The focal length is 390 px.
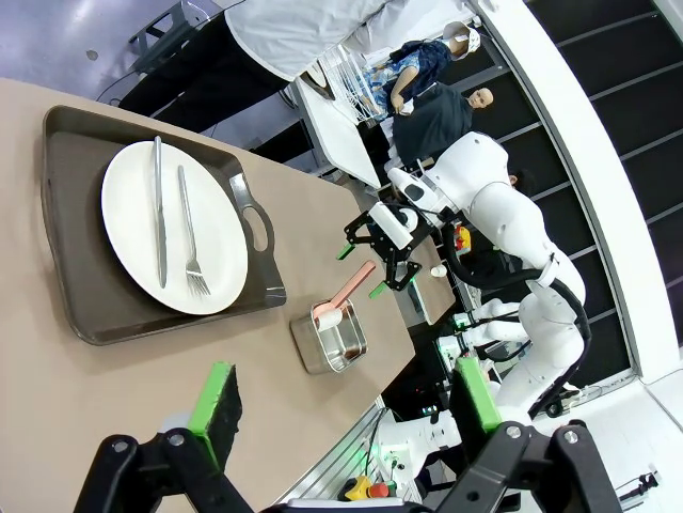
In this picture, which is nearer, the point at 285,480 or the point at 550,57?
the point at 285,480

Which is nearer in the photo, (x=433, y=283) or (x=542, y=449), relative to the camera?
(x=542, y=449)

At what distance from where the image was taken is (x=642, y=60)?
117.54 inches

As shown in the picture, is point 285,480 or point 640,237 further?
point 640,237

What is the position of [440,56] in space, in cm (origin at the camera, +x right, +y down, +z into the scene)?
(54.0, -111.7, 185.6)

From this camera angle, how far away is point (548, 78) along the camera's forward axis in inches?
140.06

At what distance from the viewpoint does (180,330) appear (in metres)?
0.45

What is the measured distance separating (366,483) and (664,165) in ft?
14.72

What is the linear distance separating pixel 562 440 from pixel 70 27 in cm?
211.7

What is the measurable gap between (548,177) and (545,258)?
13.130ft

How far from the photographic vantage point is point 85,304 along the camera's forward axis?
33.6 centimetres

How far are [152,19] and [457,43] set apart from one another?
71.97 inches

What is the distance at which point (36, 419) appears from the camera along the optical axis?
0.793ft

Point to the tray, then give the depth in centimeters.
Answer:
(69,214), 35.0 centimeters

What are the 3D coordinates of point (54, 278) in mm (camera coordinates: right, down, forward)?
(-285, 16, 314)

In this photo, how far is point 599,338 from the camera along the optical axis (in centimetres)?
378.4

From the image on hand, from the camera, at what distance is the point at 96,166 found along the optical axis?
1.322 feet

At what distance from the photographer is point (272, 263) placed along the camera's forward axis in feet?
2.15
